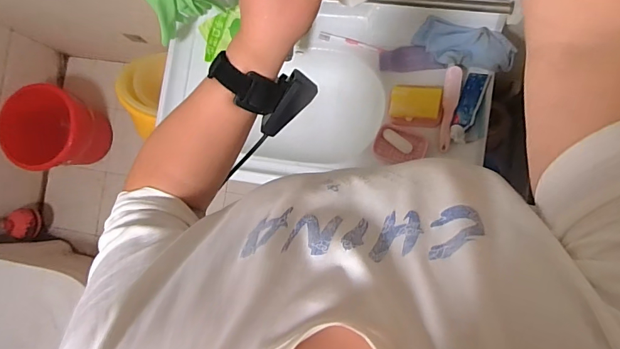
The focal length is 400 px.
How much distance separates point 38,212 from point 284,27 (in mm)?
1974

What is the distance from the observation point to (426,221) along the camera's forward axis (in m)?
0.269

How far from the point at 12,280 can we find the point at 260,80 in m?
1.650

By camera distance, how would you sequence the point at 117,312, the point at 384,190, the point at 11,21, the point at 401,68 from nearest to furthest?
the point at 117,312, the point at 384,190, the point at 401,68, the point at 11,21

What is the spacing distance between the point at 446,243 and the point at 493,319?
0.193 feet

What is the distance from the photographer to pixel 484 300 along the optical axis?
204 mm

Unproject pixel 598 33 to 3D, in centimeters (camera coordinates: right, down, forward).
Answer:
(16.1, -7.9, 22.2)

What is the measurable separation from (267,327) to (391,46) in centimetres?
93.6

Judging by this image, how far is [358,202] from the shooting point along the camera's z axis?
312 mm

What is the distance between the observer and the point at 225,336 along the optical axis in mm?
226

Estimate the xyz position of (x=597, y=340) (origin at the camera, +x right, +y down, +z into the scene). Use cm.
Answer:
(12.3, 7.1, 17.0)

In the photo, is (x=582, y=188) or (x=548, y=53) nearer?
(x=582, y=188)

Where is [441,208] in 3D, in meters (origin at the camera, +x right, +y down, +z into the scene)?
(0.090, 0.023, 0.275)

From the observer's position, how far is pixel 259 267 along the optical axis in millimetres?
264

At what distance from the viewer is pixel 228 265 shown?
27.4 cm

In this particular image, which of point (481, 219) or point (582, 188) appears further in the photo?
point (481, 219)

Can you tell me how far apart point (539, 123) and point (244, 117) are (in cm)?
25.0

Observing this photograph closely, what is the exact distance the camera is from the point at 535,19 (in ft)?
0.837

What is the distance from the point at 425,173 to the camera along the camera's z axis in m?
0.311

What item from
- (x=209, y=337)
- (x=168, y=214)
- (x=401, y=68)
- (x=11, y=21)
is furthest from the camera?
(x=11, y=21)

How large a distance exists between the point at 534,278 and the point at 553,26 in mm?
153

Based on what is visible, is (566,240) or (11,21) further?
(11,21)

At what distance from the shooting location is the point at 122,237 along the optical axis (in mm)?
328
